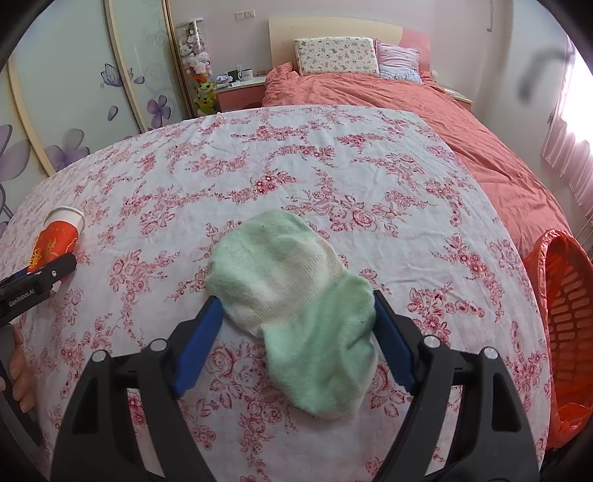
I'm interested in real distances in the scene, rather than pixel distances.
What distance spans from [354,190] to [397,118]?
0.663 ft

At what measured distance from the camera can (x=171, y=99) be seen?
1.492 meters

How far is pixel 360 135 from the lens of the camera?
0.236m

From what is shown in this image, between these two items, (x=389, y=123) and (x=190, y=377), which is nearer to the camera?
(x=190, y=377)

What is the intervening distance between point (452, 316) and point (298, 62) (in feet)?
6.406

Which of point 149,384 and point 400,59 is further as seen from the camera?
point 400,59

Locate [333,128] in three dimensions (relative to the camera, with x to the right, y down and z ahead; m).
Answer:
(0.047, -0.139, 0.250)

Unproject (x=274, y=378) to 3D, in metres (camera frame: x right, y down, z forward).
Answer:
(-0.010, 0.064, 0.093)

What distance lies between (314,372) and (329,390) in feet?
0.037

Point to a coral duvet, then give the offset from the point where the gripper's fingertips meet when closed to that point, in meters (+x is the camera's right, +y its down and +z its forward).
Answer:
[407, 99], offset (0.707, -0.929, 0.966)

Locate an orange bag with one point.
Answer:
(567,318)

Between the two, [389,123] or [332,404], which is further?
[389,123]

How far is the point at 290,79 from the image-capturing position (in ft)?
4.143

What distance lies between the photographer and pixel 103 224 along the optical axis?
177mm

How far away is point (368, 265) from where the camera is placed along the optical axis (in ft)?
0.443

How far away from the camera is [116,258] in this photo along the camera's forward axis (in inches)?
5.85

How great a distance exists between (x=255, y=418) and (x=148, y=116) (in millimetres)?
1841

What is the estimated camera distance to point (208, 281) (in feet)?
0.402

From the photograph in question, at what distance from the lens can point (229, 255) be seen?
0.434ft
